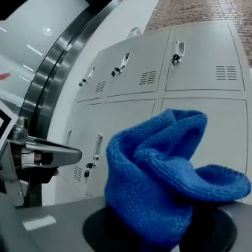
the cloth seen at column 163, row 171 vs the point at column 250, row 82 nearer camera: cloth seen at column 163, row 171
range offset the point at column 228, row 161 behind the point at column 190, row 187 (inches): 5.3
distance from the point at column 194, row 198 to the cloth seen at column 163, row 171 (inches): 1.1
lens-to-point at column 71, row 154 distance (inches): 8.3
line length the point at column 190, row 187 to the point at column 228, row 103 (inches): 12.2
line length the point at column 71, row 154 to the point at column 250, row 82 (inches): 19.4
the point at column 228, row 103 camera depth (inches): 8.7
